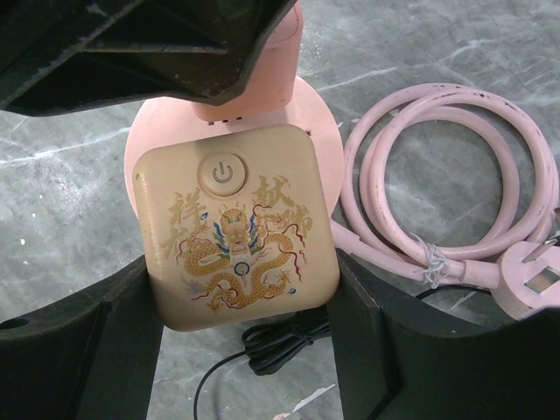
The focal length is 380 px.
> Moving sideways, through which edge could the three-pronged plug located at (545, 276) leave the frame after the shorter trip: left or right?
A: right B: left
A
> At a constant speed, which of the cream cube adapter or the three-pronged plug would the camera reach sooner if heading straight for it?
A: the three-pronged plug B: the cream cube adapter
B
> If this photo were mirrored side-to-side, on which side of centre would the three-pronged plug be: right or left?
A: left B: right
A
